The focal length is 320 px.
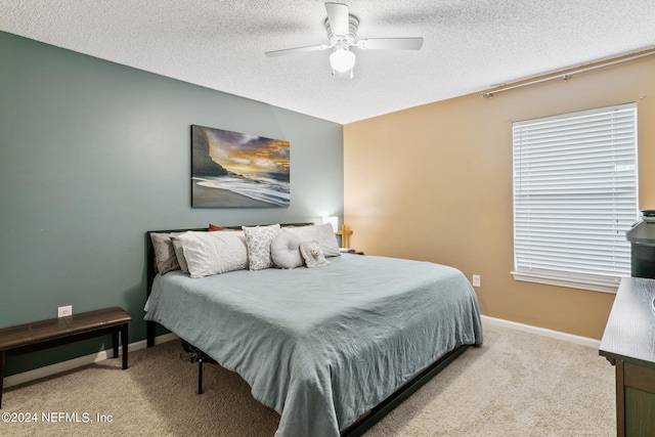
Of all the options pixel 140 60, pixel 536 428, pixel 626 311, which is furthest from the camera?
pixel 140 60

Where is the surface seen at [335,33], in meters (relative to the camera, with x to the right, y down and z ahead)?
(0.05, -1.19, 2.06)

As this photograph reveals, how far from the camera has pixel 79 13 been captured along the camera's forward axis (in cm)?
209

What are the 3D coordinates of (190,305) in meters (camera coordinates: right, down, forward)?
(-0.97, 0.62, 2.27)

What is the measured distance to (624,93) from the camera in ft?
8.79

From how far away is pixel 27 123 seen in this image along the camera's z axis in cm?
238

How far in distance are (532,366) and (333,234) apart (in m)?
2.18

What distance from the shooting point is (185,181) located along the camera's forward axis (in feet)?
10.5

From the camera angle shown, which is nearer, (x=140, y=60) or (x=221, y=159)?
(x=140, y=60)

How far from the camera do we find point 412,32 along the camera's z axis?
2.33 meters

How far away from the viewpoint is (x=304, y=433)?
1370mm

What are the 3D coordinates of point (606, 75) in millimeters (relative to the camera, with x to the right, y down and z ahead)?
(2402, -1234, 2760)

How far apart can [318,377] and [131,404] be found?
4.79 feet

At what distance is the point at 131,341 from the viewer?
9.45 ft

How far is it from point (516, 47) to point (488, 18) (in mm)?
557

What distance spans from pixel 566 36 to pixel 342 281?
246 centimetres

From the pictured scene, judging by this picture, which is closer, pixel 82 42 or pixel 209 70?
pixel 82 42

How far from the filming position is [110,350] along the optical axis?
2.74m

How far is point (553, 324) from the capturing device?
10.0 ft

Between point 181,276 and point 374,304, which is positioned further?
point 181,276

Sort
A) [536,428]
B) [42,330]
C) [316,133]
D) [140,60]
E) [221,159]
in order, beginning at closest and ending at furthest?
[536,428] < [42,330] < [140,60] < [221,159] < [316,133]

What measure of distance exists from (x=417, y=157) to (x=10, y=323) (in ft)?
13.5

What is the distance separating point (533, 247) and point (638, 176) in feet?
3.20
